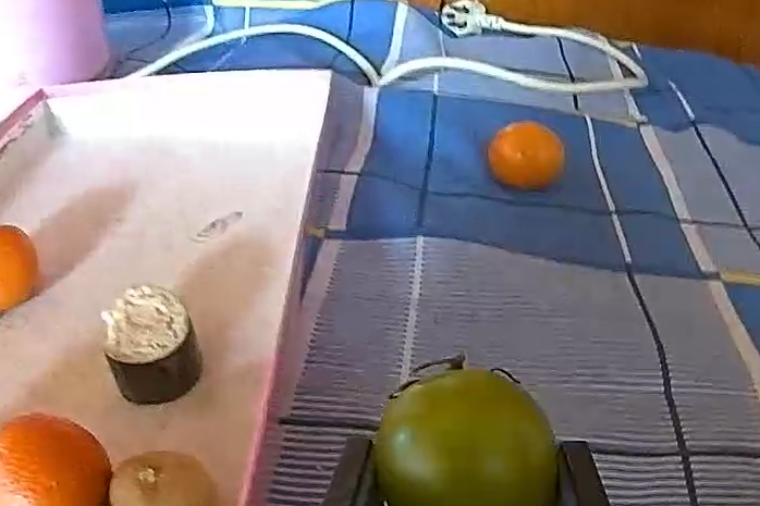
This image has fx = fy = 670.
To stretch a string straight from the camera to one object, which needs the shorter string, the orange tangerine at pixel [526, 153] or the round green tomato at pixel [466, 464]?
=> The round green tomato.
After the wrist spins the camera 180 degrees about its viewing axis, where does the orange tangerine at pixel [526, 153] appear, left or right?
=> Left.
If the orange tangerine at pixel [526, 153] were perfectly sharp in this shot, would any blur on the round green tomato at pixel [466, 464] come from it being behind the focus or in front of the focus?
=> In front of the focus.
